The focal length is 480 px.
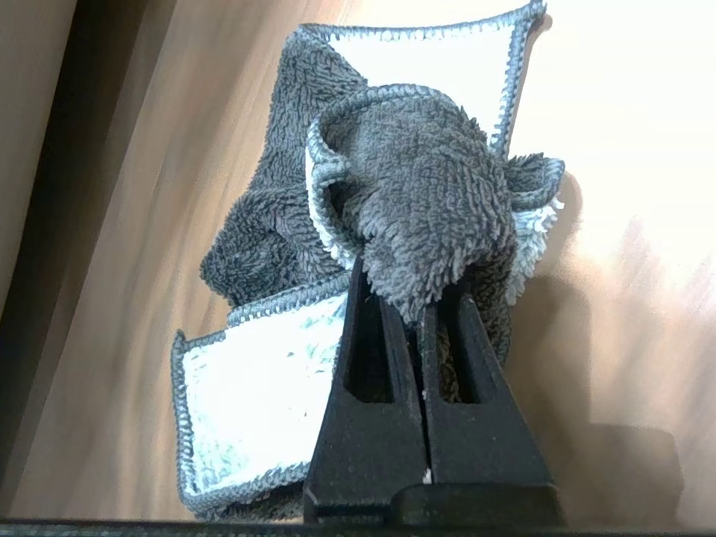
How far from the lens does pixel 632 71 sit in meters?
0.119

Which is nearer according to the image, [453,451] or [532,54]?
[453,451]

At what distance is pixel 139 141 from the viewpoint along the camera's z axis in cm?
22.8

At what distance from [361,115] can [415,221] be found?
0.040 meters

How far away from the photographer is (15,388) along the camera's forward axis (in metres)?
0.296

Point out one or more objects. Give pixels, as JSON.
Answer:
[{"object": "dark grey cloth", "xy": [408, 171]}, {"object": "floor", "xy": [669, 335]}]

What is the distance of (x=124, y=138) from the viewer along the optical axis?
0.234m

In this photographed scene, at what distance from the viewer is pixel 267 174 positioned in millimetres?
147

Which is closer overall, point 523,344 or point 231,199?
point 523,344

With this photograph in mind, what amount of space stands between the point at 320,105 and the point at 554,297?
87 millimetres

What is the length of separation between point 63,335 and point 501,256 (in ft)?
0.844

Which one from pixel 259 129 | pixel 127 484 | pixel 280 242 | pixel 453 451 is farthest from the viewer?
pixel 127 484

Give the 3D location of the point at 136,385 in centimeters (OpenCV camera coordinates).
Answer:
(-10.6, 5.6, 23.0)

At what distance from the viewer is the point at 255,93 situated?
7.49 inches

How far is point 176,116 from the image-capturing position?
0.705 feet

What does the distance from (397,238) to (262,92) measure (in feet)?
0.391

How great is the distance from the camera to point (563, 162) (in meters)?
0.118

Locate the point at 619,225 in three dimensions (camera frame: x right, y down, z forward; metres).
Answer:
(0.066, -0.011, 0.121)
